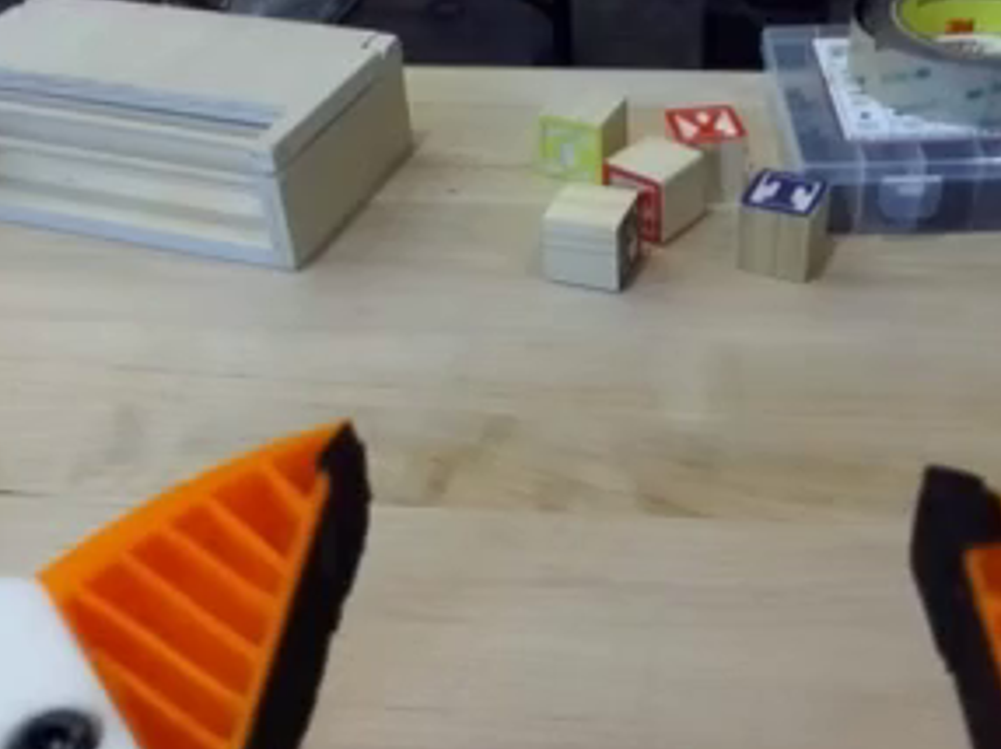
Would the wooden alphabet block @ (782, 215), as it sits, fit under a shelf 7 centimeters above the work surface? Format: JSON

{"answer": true}

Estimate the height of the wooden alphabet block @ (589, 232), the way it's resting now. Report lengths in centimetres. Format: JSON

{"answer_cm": 3.2}

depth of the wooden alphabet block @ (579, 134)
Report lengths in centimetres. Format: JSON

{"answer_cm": 54.1}

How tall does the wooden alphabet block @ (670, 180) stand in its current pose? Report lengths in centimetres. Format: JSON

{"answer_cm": 3.2}

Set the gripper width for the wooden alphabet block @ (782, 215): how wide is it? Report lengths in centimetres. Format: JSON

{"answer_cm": 3.4}

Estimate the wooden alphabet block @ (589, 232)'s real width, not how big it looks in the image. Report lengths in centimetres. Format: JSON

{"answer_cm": 3.6}

